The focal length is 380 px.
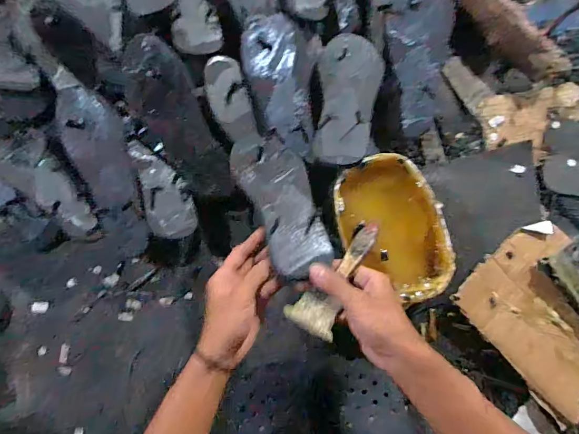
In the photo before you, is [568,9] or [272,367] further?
[568,9]

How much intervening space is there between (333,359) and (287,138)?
1.056ft

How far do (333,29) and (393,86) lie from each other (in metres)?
0.134

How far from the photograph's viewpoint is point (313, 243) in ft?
1.425

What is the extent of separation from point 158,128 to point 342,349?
1.361 feet

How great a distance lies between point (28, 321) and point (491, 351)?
0.692m

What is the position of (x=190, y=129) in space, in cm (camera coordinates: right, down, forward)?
(-14.6, -12.9, 56.3)

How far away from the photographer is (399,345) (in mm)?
358

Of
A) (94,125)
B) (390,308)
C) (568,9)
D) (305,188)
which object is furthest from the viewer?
(568,9)

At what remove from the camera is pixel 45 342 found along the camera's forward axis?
58.6 centimetres

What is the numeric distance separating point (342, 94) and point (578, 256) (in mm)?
407

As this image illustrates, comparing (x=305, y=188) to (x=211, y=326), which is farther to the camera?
(x=305, y=188)

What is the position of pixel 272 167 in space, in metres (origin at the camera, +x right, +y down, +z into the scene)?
(-0.023, -0.066, 0.504)

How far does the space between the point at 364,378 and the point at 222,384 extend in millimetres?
232

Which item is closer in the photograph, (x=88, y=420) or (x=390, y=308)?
(x=390, y=308)

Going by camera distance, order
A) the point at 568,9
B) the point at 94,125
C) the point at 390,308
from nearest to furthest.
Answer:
the point at 390,308, the point at 94,125, the point at 568,9

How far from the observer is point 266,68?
0.539m

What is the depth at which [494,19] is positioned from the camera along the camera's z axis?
0.585 metres

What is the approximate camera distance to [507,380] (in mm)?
529

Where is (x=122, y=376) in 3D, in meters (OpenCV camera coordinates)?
(-0.251, 0.241, 0.575)

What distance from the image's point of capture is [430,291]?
0.483 metres

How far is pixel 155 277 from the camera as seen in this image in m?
0.591

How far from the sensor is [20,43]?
54.1 centimetres
